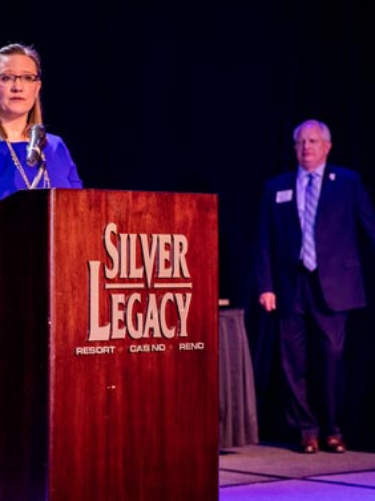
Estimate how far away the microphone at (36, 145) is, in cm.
659.3
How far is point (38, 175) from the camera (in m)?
6.77
